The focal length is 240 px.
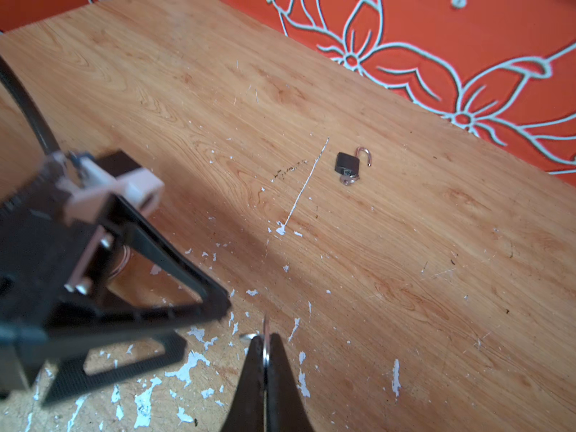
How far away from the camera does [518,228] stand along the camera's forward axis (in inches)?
14.42

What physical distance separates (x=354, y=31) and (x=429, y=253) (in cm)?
40.5

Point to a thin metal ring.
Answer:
[266,347]

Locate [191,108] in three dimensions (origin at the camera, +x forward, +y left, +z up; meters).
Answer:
(0.355, 0.149, 0.155)

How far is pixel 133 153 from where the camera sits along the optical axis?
0.30 m

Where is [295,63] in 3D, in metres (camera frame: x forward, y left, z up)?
(0.461, -0.012, 0.276)

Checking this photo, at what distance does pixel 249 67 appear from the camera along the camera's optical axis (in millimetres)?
429

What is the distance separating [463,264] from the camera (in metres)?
0.32

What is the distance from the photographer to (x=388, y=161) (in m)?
0.38

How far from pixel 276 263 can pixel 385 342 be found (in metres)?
0.13

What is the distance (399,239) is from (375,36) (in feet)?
1.20

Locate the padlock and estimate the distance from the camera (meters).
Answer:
[347, 162], 0.348 meters

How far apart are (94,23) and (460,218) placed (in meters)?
0.69

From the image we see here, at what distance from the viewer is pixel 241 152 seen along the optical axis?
1.096 ft

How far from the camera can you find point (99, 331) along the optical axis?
8.7 cm

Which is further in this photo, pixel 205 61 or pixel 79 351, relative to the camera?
pixel 205 61

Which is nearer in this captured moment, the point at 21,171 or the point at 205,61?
the point at 21,171

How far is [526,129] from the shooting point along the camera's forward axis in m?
0.43
